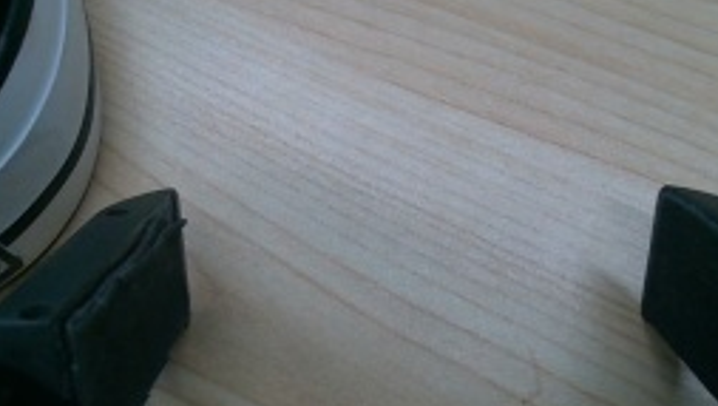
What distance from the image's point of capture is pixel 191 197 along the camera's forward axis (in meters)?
0.118

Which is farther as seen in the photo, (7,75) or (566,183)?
(566,183)

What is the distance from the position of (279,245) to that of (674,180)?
76 mm

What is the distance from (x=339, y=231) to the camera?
0.378 ft

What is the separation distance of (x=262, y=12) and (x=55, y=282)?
0.293 feet

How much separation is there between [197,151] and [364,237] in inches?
1.49

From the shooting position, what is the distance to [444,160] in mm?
121

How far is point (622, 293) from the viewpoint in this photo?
10.8 centimetres

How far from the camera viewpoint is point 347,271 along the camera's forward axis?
0.367 ft

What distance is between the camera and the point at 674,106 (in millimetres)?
124

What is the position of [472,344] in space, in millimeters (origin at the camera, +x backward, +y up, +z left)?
(-105, -24, -19)

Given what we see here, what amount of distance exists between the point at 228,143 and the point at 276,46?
0.085 ft

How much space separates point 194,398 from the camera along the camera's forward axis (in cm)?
10.2

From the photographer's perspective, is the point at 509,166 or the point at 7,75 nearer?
the point at 7,75

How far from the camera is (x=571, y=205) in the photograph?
0.116m

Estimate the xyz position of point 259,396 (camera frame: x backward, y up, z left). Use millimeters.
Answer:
(-102, -31, 16)

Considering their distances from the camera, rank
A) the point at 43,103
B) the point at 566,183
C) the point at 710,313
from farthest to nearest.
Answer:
the point at 566,183 > the point at 43,103 > the point at 710,313

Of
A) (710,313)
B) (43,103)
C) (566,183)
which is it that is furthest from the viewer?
(566,183)

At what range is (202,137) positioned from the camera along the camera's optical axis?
0.406 ft

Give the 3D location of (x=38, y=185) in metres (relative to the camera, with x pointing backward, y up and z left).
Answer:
(-0.101, 0.003, 0.052)

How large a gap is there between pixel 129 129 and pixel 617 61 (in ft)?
0.338

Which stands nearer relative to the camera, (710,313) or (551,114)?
(710,313)
